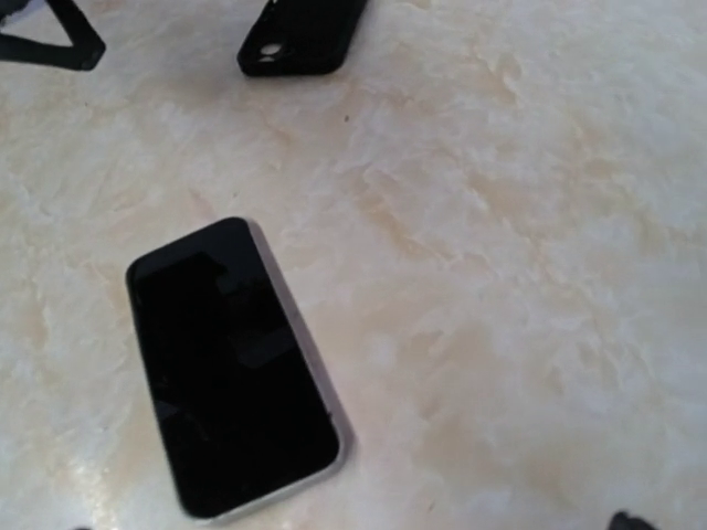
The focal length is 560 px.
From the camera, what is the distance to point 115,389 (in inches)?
10.04

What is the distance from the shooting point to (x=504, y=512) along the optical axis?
194 millimetres

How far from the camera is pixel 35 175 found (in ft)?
1.200

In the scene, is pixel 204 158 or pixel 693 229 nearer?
pixel 693 229

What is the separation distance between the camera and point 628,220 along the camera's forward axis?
0.255m

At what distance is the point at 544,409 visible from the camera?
0.214 m

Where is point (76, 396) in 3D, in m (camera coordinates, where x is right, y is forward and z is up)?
(-0.133, 0.256, -0.064)

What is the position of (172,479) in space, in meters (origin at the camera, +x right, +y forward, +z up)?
(-0.072, 0.218, -0.088)

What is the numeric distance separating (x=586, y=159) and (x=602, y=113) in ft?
0.130

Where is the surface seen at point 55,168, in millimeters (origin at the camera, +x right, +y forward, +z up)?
(-204, 364, 68)

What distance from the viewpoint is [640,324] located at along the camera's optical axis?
0.225 m

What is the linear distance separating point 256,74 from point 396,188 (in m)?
0.147

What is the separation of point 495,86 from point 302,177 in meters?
0.129

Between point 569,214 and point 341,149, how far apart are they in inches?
5.14

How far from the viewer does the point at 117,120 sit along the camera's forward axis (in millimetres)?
380

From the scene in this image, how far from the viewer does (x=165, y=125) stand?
36.4 cm

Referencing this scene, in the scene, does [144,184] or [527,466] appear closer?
[527,466]

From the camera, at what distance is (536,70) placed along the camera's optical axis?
1.074 feet

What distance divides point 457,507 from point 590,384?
0.073m

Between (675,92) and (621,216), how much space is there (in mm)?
108

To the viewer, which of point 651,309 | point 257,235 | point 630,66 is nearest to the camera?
point 651,309

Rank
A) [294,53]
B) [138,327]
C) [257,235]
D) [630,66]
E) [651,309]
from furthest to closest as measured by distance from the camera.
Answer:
[294,53]
[630,66]
[257,235]
[138,327]
[651,309]

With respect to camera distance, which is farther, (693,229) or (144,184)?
(144,184)
